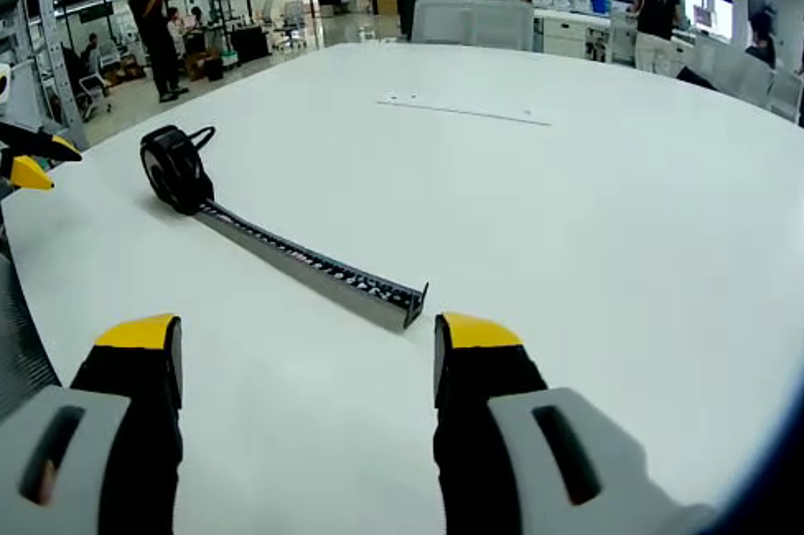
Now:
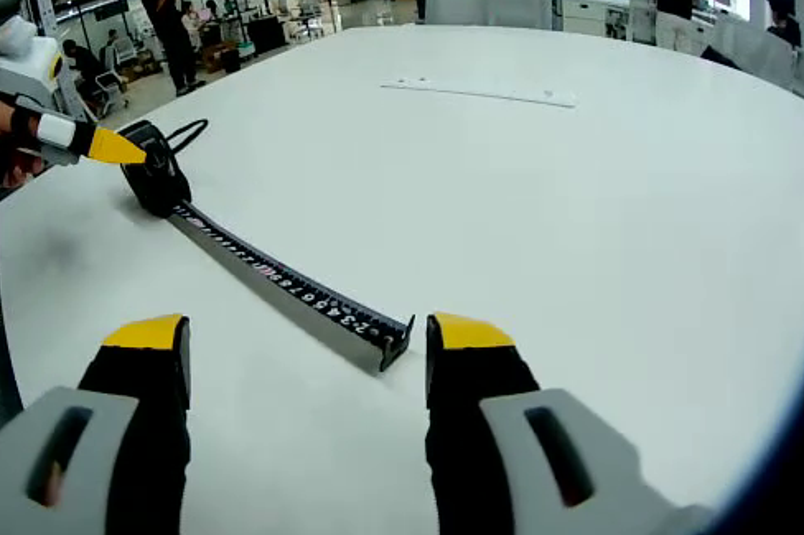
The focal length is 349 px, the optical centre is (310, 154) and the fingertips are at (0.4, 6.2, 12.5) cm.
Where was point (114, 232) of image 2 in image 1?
[139, 229]
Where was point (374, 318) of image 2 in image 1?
[395, 288]
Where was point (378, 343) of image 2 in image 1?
[402, 305]
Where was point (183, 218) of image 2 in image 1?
[210, 215]
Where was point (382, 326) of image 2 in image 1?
[402, 294]
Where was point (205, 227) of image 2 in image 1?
[234, 223]
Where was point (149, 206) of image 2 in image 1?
[175, 205]
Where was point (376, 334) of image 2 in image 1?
[399, 300]
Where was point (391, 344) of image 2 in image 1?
[413, 306]
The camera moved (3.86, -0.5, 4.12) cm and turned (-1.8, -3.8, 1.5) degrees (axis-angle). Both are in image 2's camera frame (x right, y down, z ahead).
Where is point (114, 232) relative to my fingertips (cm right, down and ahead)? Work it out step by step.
Same point in image 1: (139, 229)
Lens distortion: too large to triangulate
Depth ~ 30.2 cm
Right of the camera ~ -19.5 cm
Down from the camera ~ 7.8 cm
From the fingertips = (right, down, depth) - fingertips = (-19.5, 7.8, 30.2) - (0.4, 6.2, 12.5) = (-19.9, 1.6, 17.7) cm
Is that point where the fingertips would close? no
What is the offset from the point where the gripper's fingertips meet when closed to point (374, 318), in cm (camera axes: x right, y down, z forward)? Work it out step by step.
Same point in image 1: (395, 288)
Lens distortion: too large to triangulate
Depth ~ 16.3 cm
Right of the camera ~ 3.3 cm
Down from the camera ~ 8.4 cm
From the fingertips = (right, down, depth) - fingertips = (3.3, 8.4, 16.3) - (0.4, 6.2, 12.5) = (2.9, 2.2, 3.8) cm
Is that point where the fingertips would close? no
